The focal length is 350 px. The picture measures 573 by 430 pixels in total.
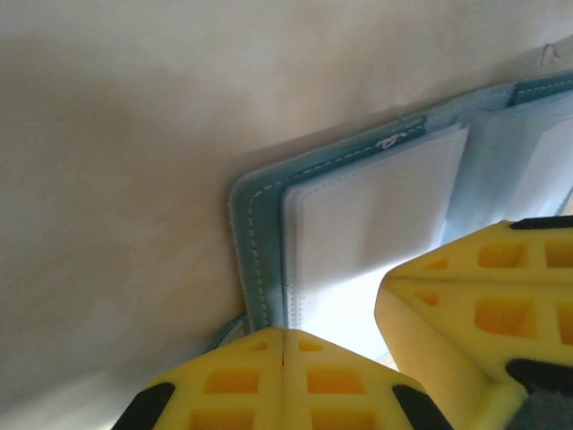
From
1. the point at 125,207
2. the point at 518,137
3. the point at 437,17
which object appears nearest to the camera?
the point at 125,207

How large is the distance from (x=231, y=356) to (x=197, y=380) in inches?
0.39

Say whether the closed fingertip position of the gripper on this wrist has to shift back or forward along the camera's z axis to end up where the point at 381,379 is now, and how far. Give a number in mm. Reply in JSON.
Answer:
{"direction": "back", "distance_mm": 27}

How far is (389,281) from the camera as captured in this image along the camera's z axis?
0.088 m

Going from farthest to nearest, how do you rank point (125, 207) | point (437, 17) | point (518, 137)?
point (518, 137), point (437, 17), point (125, 207)

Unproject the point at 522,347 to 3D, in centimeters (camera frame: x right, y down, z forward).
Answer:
(4.2, 2.2, 6.0)

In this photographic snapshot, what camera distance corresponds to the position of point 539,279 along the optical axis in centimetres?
7.2

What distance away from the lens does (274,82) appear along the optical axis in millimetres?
66

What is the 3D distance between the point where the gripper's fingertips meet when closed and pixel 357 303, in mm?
30

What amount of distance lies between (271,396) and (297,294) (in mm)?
33

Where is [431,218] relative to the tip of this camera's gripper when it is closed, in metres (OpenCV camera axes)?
(0.048, -0.034, 0.021)

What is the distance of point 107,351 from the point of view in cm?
7.4

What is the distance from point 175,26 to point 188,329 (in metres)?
0.065

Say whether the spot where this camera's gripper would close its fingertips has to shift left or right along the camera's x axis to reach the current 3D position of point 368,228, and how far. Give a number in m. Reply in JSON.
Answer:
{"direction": "right", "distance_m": 0.023}

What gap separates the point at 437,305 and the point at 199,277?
0.171 feet

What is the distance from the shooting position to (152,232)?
0.067 meters

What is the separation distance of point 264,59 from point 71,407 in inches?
3.25

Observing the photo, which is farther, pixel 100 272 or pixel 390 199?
pixel 390 199

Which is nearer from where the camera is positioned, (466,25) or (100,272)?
(100,272)

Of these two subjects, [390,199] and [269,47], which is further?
[390,199]

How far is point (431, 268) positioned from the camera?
0.088m

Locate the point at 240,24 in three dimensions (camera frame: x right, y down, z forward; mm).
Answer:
(-7, -32, 57)

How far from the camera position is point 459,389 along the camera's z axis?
6.5 cm

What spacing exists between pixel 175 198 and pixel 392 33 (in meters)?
0.059

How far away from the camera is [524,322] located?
0.068 metres

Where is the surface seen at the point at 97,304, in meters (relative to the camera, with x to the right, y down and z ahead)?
(-0.035, 0.017, 0.067)

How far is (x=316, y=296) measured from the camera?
0.316ft
